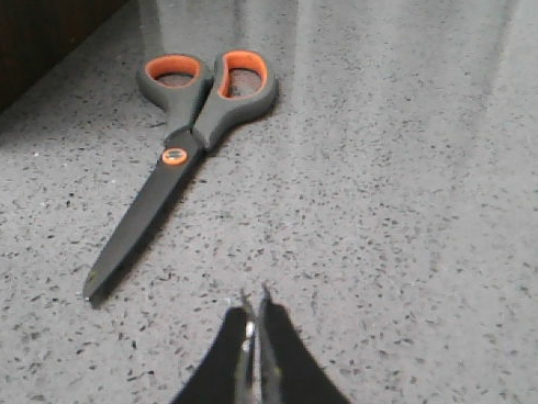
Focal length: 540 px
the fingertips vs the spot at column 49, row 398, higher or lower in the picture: Higher
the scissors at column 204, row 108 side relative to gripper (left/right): Left
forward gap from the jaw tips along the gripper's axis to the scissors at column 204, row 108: 0.17 meters
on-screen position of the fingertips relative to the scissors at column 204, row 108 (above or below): Below
